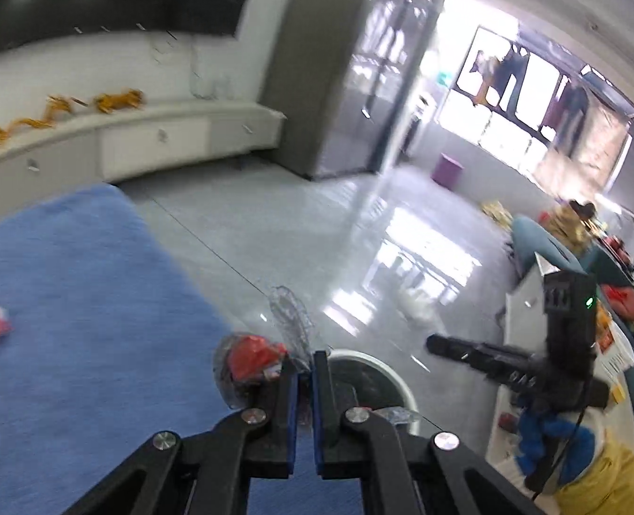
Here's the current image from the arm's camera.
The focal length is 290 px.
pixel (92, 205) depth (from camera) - 32 centimeters
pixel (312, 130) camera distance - 171 centimeters
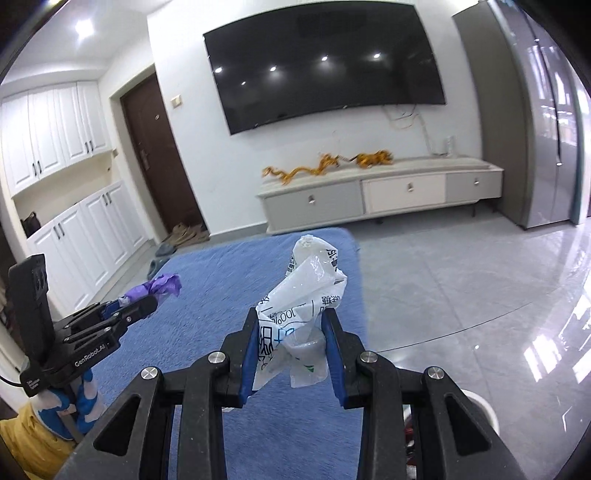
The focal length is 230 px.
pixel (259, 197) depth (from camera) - 134 centimeters
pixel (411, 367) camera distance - 63 centimeters
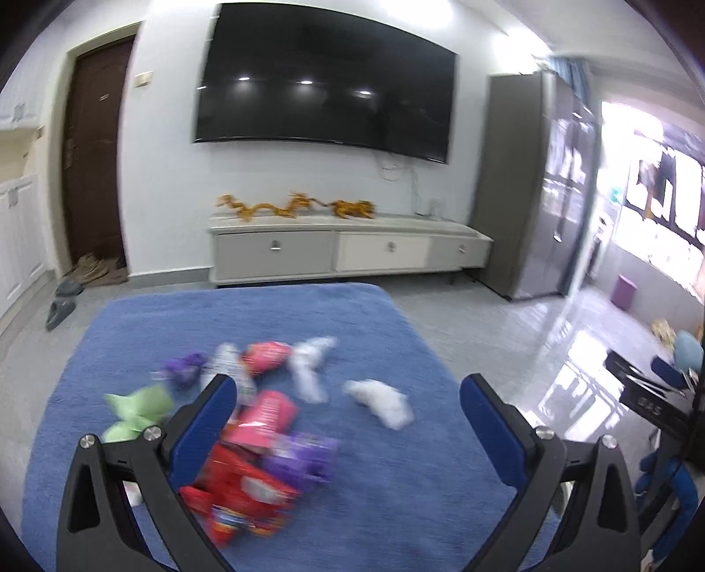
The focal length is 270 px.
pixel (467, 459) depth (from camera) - 23 centimeters
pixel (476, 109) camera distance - 151 centimeters
